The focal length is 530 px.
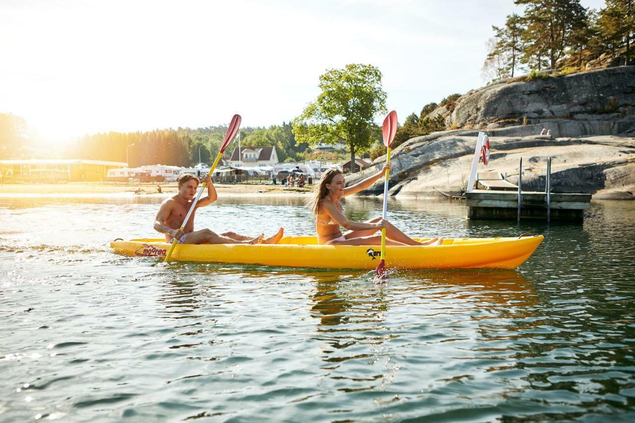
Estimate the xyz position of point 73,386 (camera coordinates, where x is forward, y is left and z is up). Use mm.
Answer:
(4168, 1922, -1377)

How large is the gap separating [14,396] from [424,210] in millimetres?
20930

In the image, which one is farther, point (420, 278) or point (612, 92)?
point (612, 92)

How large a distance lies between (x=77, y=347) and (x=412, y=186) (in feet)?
106

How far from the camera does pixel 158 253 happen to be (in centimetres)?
1002

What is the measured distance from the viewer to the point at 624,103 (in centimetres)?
4031

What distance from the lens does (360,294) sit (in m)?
7.34

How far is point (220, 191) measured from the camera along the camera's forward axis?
148ft

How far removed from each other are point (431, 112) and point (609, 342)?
50.8 metres

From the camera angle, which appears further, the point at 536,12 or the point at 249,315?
the point at 536,12

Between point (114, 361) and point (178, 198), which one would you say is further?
point (178, 198)

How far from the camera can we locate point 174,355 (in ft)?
15.9

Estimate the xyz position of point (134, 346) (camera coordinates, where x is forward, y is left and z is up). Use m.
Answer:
(5.11, 1.77, -1.30)

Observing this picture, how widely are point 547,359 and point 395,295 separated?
2.77 metres

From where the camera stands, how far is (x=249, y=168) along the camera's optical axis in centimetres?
6944

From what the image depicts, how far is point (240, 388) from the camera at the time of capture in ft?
13.6

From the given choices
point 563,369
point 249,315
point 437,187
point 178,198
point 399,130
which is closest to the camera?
point 563,369

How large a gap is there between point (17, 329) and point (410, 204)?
2435cm

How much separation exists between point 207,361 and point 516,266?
6003 mm

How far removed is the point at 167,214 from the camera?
9.89 meters

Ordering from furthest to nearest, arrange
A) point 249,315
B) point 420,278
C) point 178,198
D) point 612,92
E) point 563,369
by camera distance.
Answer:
1. point 612,92
2. point 178,198
3. point 420,278
4. point 249,315
5. point 563,369

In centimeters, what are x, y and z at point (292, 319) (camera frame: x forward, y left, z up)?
(612, 28, -125)

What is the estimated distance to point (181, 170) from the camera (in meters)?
70.6
